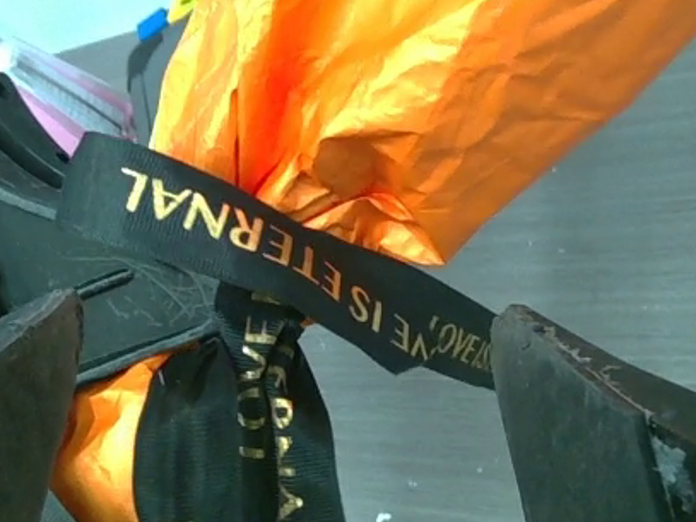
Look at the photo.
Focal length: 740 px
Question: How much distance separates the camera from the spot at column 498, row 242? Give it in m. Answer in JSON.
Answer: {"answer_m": 0.516}

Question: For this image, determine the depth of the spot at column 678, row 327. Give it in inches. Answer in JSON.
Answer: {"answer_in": 17.3}

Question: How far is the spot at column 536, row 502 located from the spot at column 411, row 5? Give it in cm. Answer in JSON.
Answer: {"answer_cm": 9.7}

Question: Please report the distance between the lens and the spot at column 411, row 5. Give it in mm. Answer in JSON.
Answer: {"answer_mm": 151}

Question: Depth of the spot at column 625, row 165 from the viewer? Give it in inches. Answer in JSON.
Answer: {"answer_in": 19.6}

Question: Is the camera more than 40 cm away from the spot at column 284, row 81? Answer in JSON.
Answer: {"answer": false}

